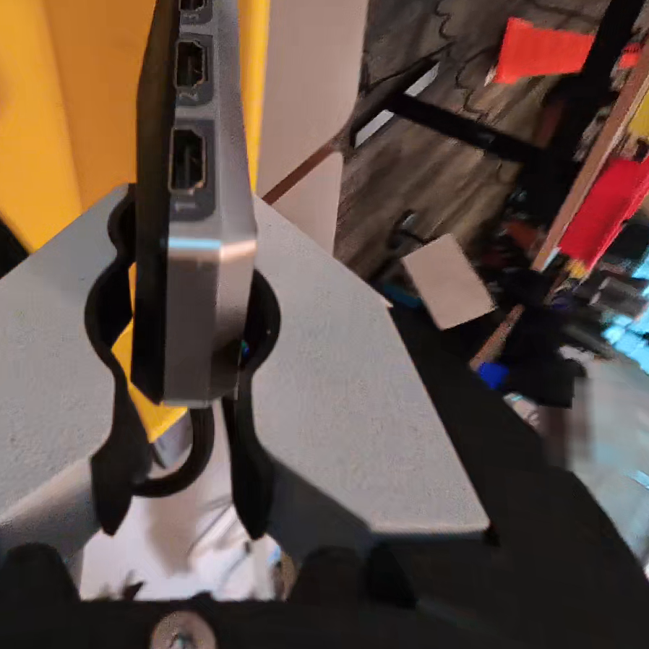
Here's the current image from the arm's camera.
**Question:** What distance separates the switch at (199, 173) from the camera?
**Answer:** 0.090 m

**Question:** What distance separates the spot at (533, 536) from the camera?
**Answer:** 0.073 m

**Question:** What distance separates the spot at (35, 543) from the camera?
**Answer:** 0.058 m

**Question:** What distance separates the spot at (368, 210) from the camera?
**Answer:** 2.756 m

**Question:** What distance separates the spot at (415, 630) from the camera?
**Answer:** 0.058 m

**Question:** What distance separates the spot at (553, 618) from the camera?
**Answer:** 0.067 m

